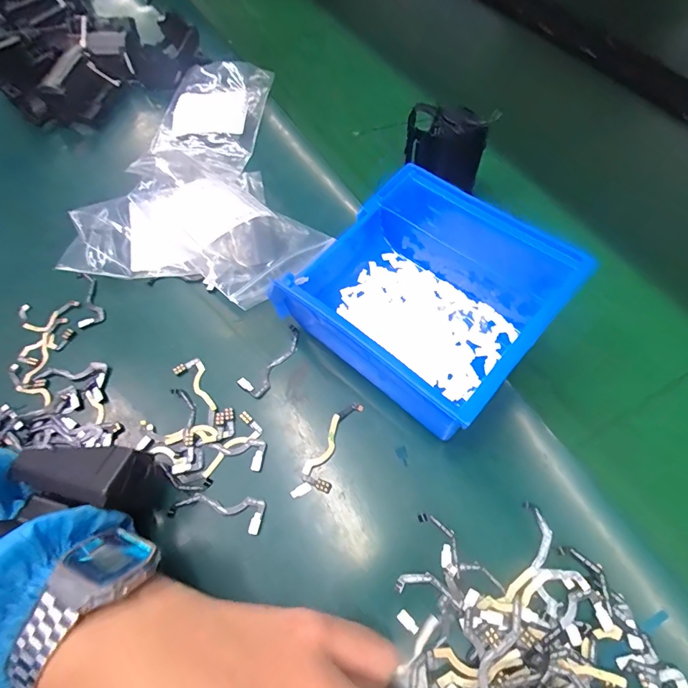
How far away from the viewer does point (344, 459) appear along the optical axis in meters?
0.243

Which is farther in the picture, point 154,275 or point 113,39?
point 113,39

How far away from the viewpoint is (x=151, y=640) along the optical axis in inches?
6.35

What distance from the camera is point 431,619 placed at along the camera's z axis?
7.97 inches

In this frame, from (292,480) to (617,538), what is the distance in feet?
0.555

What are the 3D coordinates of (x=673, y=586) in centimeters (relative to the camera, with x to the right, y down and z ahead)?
(15.6, 11.5, 20.0)

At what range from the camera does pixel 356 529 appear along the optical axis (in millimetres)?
224

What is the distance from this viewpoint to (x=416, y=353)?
0.268 metres

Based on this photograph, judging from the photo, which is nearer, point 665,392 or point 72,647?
point 72,647

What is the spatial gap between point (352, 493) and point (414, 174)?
183 mm

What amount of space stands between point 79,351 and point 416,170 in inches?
9.95

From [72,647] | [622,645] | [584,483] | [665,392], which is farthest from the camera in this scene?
[665,392]

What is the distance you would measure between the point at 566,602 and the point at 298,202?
316 millimetres

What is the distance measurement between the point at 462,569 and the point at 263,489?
0.112m

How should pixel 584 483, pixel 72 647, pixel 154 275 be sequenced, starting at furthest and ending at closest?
pixel 154 275
pixel 584 483
pixel 72 647

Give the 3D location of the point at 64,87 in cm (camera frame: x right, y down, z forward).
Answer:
(-26.8, -24.5, 40.6)

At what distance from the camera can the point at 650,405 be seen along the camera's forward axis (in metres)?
0.253

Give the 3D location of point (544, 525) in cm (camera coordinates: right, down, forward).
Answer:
(10.0, 9.1, 21.3)

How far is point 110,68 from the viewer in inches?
16.92

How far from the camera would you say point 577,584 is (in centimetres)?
19.7

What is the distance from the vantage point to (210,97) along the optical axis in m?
0.402

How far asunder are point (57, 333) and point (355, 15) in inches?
34.80

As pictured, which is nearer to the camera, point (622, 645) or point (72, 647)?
point (72, 647)
